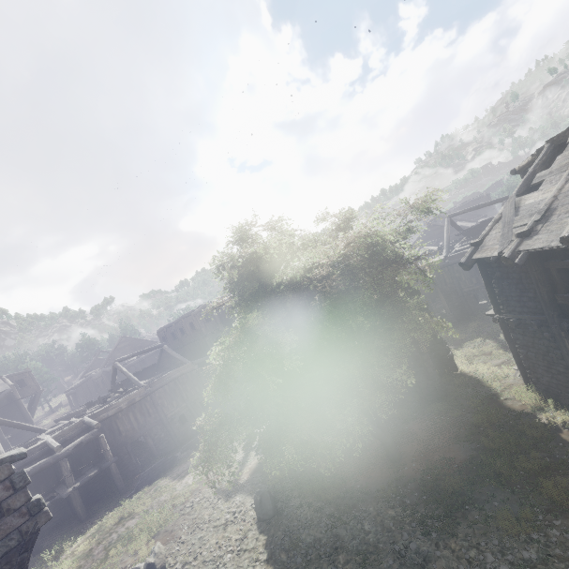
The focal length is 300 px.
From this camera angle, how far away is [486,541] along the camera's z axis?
801 cm

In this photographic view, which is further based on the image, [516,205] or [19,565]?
[516,205]

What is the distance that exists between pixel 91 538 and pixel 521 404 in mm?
22228

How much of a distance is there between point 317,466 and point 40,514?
34.0 ft

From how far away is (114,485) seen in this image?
21.0 meters

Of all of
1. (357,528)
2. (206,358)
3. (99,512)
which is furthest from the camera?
(206,358)

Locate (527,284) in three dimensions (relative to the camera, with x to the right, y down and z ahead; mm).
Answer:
(9004, 27, 11040)

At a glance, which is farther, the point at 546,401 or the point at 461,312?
the point at 461,312

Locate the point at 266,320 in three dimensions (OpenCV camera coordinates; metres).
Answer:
(-0.47, 0.94, 7.77)

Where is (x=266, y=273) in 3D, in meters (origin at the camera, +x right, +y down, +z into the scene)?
(-0.57, -0.33, 9.44)

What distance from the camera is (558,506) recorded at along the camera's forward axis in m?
8.13

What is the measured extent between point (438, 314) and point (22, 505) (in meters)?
32.0

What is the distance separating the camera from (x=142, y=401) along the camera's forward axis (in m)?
25.1

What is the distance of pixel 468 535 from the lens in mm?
8351

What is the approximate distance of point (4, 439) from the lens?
2828 cm

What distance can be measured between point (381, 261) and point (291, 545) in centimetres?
1002

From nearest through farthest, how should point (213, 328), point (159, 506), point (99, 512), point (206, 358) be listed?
point (159, 506) → point (99, 512) → point (206, 358) → point (213, 328)

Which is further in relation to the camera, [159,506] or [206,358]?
[206,358]

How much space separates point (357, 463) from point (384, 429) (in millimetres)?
2326

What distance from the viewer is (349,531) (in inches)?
393

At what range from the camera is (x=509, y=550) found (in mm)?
7589

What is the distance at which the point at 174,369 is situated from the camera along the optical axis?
91.2 feet

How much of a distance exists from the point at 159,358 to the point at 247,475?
20.9 m
